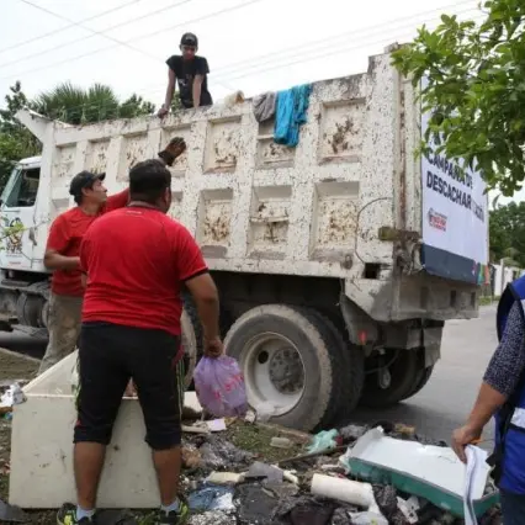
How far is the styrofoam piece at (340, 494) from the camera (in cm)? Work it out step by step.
Opposite edges: (310, 481), (375, 500)
Actual size ≈ 36.5 cm
Apparent size = sqrt((375 - 310)^2 + (500 - 481)^2) = 68 px
Focal length ≈ 600 px
Distance = focal length * actual size / apparent size = 600 * 36.5 / 68 = 322.1 cm
